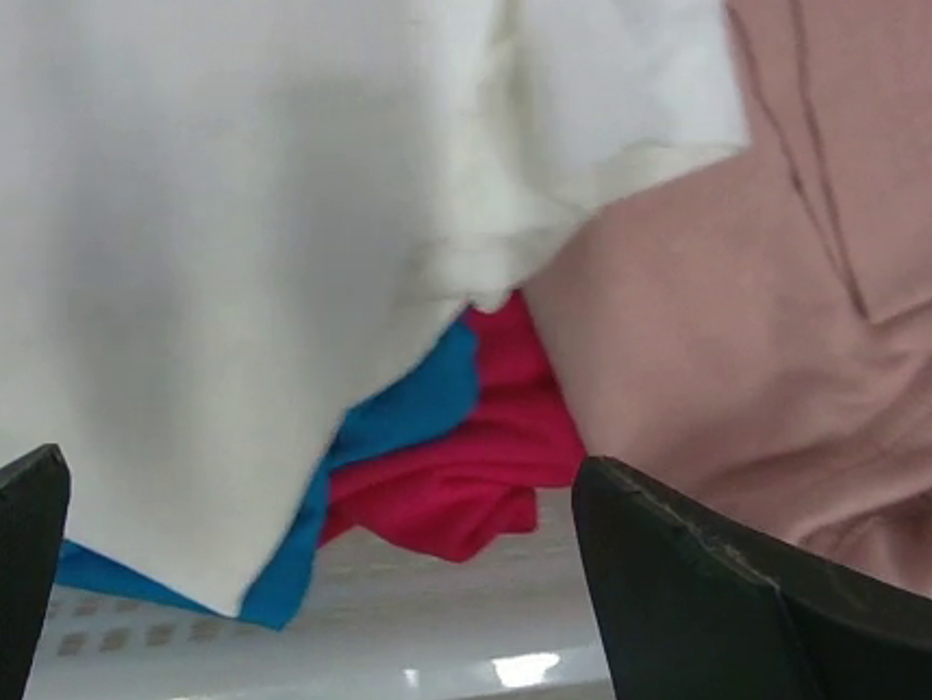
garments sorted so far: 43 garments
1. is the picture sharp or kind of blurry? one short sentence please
it's a bit soft and blurry overall.
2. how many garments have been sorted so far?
43 garments
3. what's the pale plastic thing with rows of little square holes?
looks like a basket
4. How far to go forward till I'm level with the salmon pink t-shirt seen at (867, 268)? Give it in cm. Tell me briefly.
Looks like 4.3 cm.
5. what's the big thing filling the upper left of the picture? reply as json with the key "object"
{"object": "white piece of clothing"}
